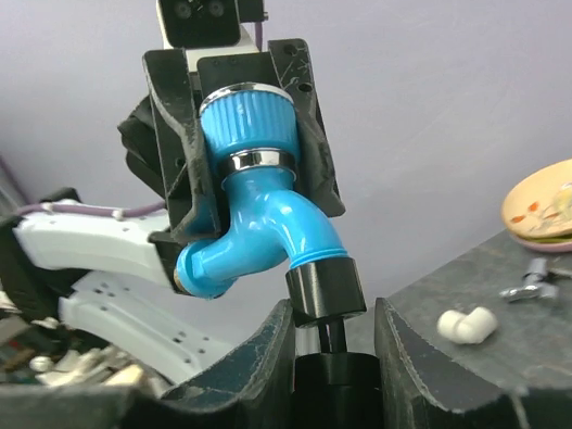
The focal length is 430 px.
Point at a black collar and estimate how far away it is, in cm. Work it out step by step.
Position in the image: (327, 291)
Edges: (290, 298), (360, 282)
Size in the image = √((360 − 290)² + (298 − 282)²) = 72 px
Physical size ≈ 2.1 cm
Depth = focal length × physical size / size in the image = 430 × 2.1 / 72 = 12.5 cm
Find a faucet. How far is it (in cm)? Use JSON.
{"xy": [255, 218], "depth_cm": 14.4}
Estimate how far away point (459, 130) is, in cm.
73.1
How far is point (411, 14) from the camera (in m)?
0.660
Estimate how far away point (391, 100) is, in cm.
70.2
